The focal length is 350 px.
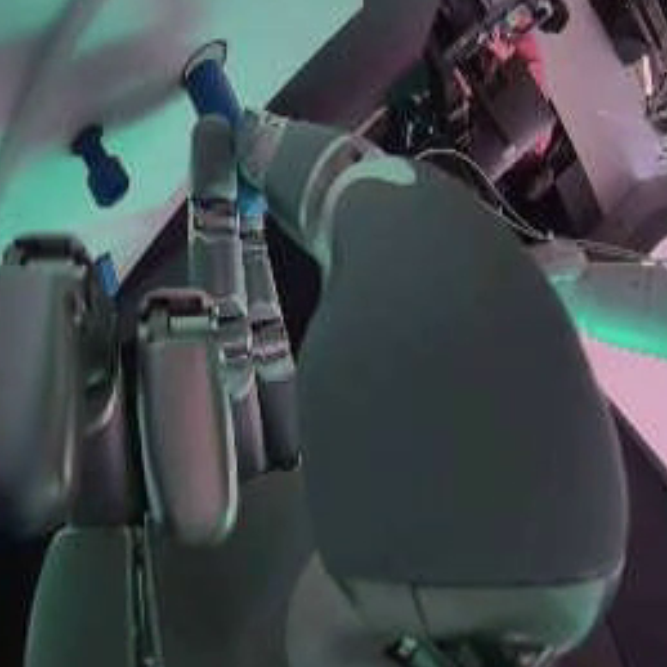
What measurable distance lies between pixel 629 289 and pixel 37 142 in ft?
1.729

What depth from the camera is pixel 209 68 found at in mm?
105

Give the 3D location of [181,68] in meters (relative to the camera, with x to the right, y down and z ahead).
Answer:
(-0.057, -0.078, 0.105)

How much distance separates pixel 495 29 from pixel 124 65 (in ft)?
5.158

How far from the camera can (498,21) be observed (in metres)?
1.059

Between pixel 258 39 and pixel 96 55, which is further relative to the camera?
pixel 258 39

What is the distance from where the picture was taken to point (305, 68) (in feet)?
0.658

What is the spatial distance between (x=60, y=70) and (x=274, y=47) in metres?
0.114

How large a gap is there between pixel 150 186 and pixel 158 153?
0.028 meters

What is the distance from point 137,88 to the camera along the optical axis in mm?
94

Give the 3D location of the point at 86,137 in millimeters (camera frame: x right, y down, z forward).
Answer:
(-82, -49, 88)

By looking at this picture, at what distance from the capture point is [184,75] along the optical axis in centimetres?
11.0

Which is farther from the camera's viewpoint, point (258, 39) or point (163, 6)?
point (258, 39)

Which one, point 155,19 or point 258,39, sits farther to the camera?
point 258,39

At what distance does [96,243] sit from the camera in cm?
16.1

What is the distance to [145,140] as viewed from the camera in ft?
0.409

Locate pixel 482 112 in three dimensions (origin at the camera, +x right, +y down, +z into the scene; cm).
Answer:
(63.3, -71.5, 123.2)

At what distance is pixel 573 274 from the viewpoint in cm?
40.2

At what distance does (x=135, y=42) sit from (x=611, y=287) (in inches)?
19.84

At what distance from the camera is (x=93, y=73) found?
72 millimetres
